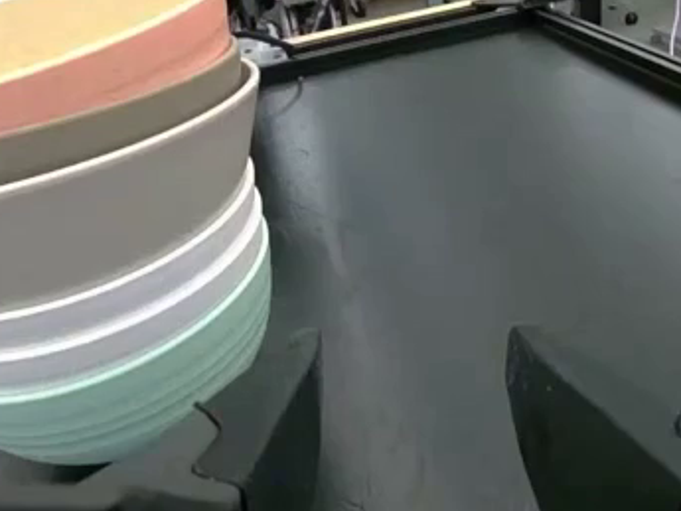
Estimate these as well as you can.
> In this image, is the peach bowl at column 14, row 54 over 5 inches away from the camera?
yes
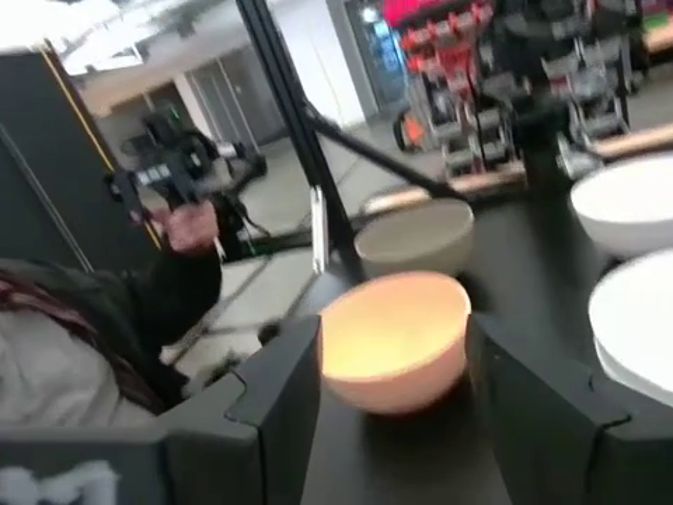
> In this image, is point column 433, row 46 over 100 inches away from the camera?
no
